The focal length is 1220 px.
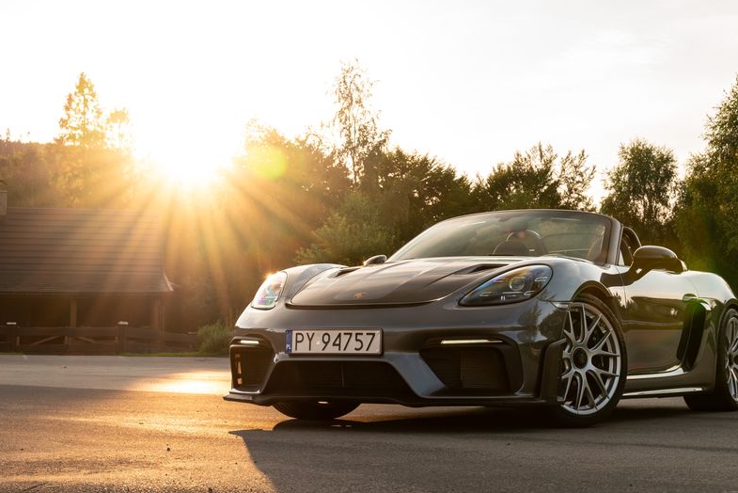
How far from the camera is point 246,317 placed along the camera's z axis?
303 inches

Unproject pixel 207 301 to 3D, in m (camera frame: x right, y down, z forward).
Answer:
(-8.45, 2.87, 64.92)

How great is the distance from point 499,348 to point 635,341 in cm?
157

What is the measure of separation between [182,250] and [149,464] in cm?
6796

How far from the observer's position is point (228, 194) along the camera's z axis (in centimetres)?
7452

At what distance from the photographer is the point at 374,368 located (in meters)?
6.86

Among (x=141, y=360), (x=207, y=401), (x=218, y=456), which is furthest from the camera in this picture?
(x=141, y=360)

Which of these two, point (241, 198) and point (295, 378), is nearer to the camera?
point (295, 378)

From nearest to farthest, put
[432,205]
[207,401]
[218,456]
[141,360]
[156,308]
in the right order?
[218,456], [207,401], [141,360], [156,308], [432,205]

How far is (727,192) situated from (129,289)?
2528cm

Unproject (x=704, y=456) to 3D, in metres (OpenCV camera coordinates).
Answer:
(1.58, 0.99, 5.68)

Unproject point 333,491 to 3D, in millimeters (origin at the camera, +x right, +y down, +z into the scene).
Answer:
(-131, 913, 4598)

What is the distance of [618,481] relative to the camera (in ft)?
15.7

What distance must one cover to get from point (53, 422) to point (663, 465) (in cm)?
406

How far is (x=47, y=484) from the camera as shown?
4.89 m

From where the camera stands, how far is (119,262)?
180 feet

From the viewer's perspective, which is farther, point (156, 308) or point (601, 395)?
point (156, 308)

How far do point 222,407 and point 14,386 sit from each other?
3901 millimetres

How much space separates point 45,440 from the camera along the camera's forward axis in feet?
21.7

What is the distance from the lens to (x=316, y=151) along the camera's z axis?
7180 centimetres

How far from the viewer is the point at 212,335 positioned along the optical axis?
33457 mm

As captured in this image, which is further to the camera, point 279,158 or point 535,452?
point 279,158

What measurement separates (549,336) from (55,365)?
49.6 feet
